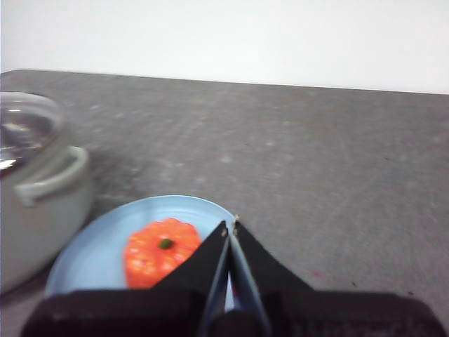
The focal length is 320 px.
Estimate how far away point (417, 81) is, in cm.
68.5
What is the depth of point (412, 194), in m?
0.421
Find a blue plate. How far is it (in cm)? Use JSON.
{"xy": [89, 263], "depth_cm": 34.4}
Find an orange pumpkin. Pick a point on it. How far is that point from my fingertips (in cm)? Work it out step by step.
Where the fingertips would meet: pixel (229, 228), depth ≈ 13.4 cm
Orange pumpkin: pixel (165, 242), depth ≈ 29.4 cm
Forward = object depth - fingertip depth = 29.4 - 13.4 = 16.0 cm
Right of the fingertips ≈ -6.0 cm
Down from the fingertips ≈ 4.4 cm
Total distance = sqrt(forward^2 + right^2 + down^2) = sqrt(16.0^2 + (-6.0)^2 + 4.4^2) = 17.6 cm
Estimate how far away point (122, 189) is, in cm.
45.6
